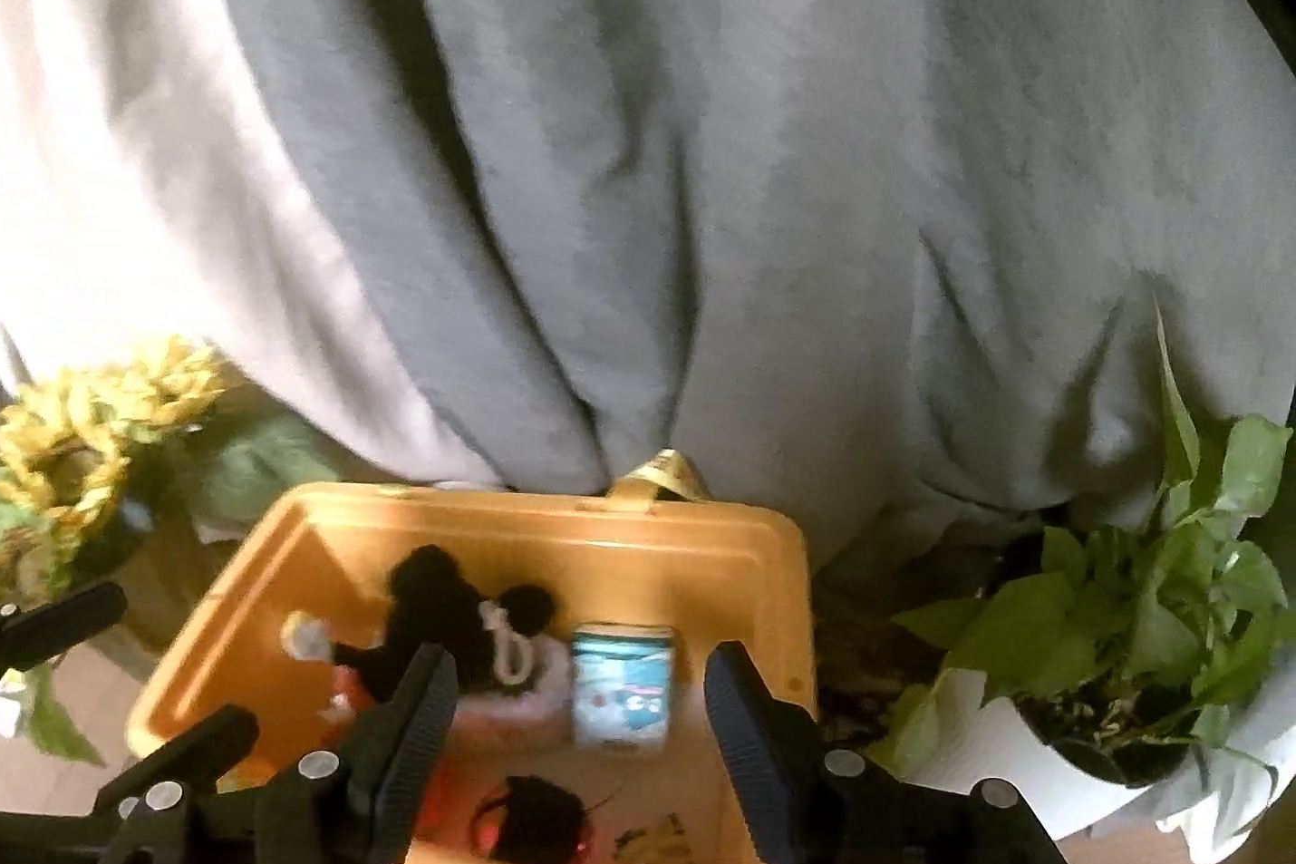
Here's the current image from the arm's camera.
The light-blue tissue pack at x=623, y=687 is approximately 5cm in width.
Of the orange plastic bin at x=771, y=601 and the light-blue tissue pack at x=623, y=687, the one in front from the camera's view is the orange plastic bin.
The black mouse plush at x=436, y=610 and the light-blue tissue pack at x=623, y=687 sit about 11cm from each other.
